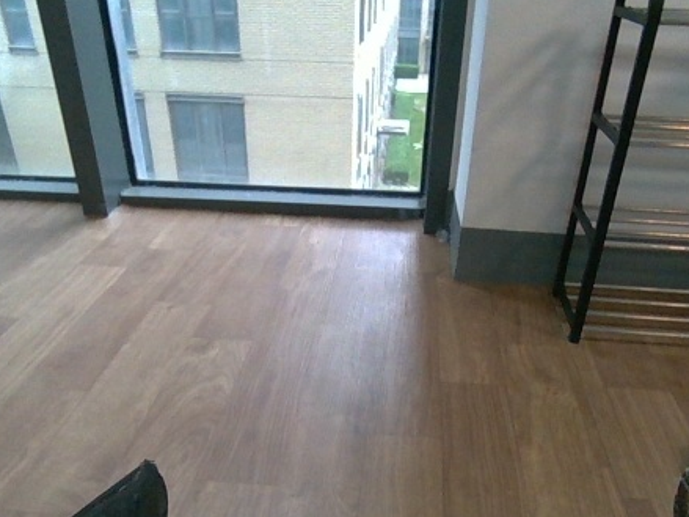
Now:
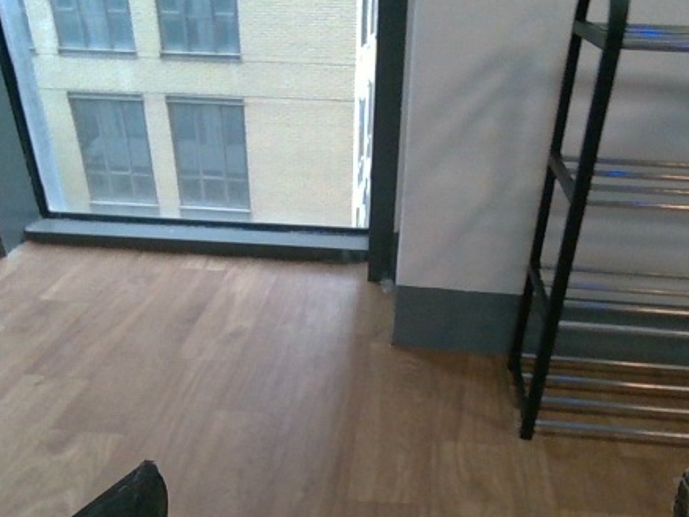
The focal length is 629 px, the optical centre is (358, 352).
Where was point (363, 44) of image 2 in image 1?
[361, 42]
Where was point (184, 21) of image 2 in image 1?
[184, 20]
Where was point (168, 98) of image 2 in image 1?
[169, 96]
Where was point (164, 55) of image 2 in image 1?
[164, 54]
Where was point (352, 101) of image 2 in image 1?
[351, 98]
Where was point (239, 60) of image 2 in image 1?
[239, 58]
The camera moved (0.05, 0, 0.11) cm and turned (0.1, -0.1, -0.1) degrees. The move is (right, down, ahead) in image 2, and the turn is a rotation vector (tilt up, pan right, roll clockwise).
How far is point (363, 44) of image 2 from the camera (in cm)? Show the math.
In image 1: (361, 42)
Lens distortion: small
With the camera's turn undone = (361, 42) rotated by (-0.1, 0.1, 0.1) degrees = (363, 43)
Disparity in y = 43 − 44 = -1 px, too small to triangulate
Depth by eye ≈ 129.9 cm
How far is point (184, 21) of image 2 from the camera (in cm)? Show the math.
In image 1: (184, 20)
Lens distortion: small
With the camera's turn undone = (184, 20) rotated by (-0.1, 0.1, 0.1) degrees = (186, 21)
Disparity in x = 186 − 184 = 2 px, too small to triangulate
Depth by eye ≈ 132.0 cm
